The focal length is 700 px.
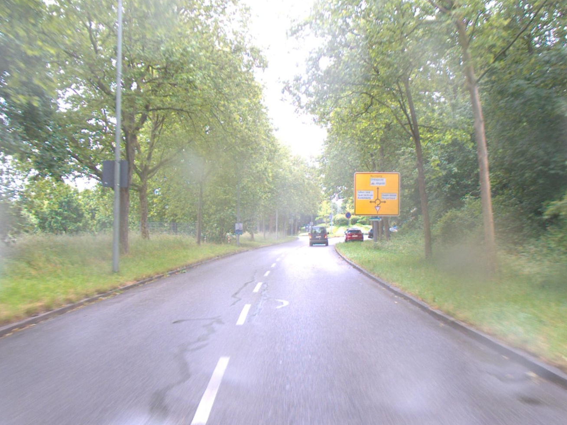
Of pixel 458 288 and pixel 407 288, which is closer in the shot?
pixel 458 288

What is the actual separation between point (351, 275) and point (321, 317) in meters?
12.3

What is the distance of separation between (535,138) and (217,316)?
12.9m

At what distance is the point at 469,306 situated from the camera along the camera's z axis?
40.3 feet

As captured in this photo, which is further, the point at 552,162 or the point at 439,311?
the point at 552,162

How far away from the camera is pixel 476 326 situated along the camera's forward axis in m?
10.9

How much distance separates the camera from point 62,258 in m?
25.7

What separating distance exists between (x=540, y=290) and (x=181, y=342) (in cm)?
769

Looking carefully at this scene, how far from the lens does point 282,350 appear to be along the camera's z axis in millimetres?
9129

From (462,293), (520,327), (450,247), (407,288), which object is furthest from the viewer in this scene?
(450,247)

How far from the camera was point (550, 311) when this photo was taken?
1090 cm

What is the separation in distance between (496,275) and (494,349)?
9076mm

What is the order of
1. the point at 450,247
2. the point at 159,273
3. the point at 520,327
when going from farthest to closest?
the point at 450,247 → the point at 159,273 → the point at 520,327

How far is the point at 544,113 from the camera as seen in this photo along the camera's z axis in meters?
21.4

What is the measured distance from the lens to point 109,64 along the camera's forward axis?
2696 centimetres

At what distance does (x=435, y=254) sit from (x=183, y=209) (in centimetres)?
2946

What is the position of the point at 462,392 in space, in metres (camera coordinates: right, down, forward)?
(1.78, 1.70, 6.88)

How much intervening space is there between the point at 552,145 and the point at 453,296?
8.13 metres

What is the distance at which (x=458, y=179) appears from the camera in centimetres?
3832

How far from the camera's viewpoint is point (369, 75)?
25.7 m

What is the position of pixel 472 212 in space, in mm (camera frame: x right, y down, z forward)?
(9099, -27, 33485)

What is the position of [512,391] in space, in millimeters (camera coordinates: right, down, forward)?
(2332, 1741, 7031)

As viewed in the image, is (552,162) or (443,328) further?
(552,162)
